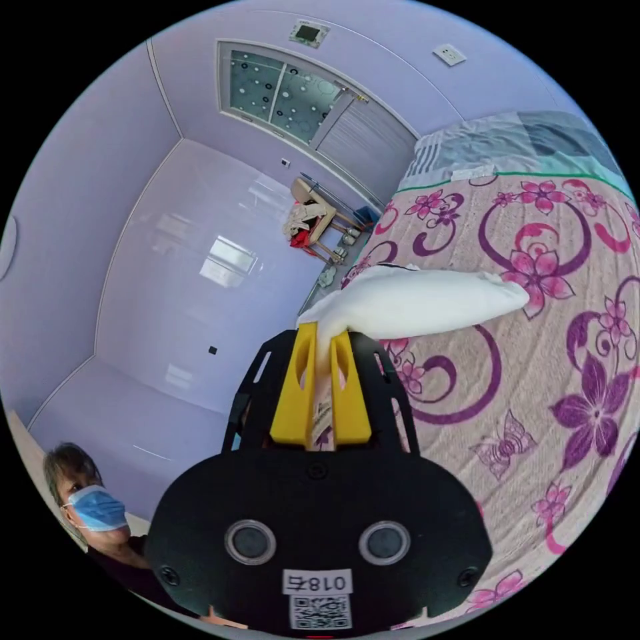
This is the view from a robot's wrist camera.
Distance from camera: which is greater, the point at [343, 177] or the point at [211, 349]? Answer in a sentence.
Checking the point at [343, 177] against the point at [211, 349], the farther from the camera turns out to be the point at [211, 349].
Any idea how far the point at [343, 177] is from the point at [286, 319]? I need it in meters. No need to be exact. Reply in plain English.
Straight-line distance, the point at [343, 177] to the point at [286, 319]: 1.6 m.
How far into the scene is the point at [187, 401], counting from the camera? I need it in meters. No need to be exact. Tell me briefly.
The depth of the point at [187, 401] is 1.9 m.
